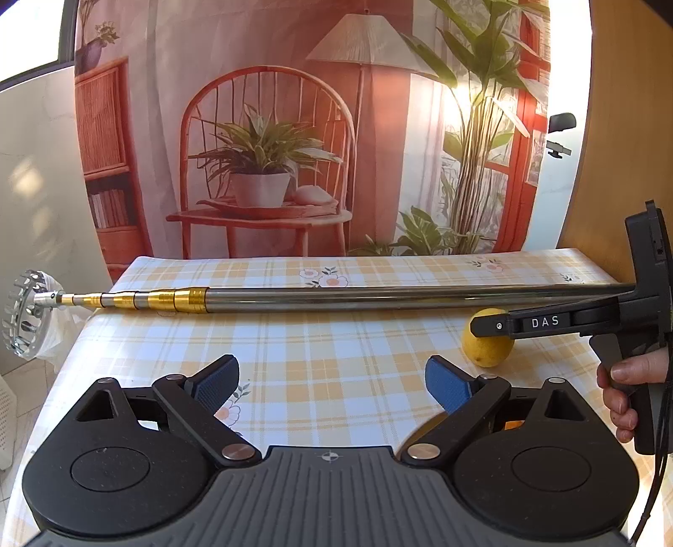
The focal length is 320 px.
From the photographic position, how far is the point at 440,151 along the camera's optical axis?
2.185 feet

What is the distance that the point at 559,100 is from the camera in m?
0.663

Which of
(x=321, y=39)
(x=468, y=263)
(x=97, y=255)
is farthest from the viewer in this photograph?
(x=97, y=255)

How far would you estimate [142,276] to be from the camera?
0.415 metres

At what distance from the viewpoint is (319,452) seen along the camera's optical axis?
59 millimetres

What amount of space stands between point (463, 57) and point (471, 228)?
1.416 ft

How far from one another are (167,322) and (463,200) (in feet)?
2.256

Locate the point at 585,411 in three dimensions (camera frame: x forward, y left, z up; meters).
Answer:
(0.063, -0.072, -0.039)

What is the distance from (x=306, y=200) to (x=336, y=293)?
1.392 feet

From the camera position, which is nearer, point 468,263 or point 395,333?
point 395,333

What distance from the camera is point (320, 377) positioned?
278 mm

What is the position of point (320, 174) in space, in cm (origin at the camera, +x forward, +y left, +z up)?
(69.3, 3.6, 22.5)

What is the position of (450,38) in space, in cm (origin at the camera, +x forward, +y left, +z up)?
(52.3, -25.3, 52.2)

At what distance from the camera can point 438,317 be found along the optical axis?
1.173ft

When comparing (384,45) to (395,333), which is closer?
(395,333)

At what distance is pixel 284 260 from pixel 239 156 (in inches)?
13.32

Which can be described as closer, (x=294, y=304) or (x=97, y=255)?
(x=294, y=304)

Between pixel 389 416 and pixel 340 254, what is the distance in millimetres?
583

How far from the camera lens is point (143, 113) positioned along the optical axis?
57.0cm

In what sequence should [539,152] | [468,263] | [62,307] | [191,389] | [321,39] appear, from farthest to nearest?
1. [539,152]
2. [321,39]
3. [468,263]
4. [62,307]
5. [191,389]

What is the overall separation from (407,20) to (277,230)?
1.927 ft

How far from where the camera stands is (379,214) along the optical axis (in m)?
0.753

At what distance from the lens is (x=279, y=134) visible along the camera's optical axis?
0.637 meters
